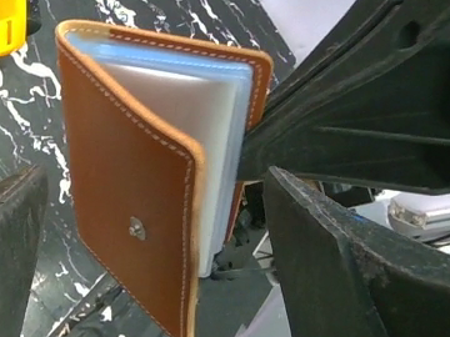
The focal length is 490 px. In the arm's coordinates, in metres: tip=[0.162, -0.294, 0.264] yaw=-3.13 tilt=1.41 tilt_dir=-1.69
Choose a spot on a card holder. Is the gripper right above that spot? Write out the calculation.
Card holder: pixel (151, 116)
Spot straight below the gripper: (154, 179)
Gap right in the image ≈ -0.006 m
Gap up in the image ≈ 0.017 m
Image right, in the arm's axes = (cos(yaw), sin(yaw)) = (cos(-3.13), sin(-3.13)) = (-1.000, -0.012)
Image up, in the arm's axes = (-sin(yaw), cos(yaw)) = (0.012, -1.000)
Move = gap right × image right + gap up × image up = -0.006 × (-1.000, -0.012) + 0.017 × (0.012, -1.000) = (0.006, -0.017) m
Goal = tip + move = (0.162, -0.294) + (0.006, -0.017) = (0.168, -0.311) m
Distance to move = √(0.006² + (-0.017)²) = 0.018 m
Lined up (within 0.02 m)? 0.018 < 0.02, so yes
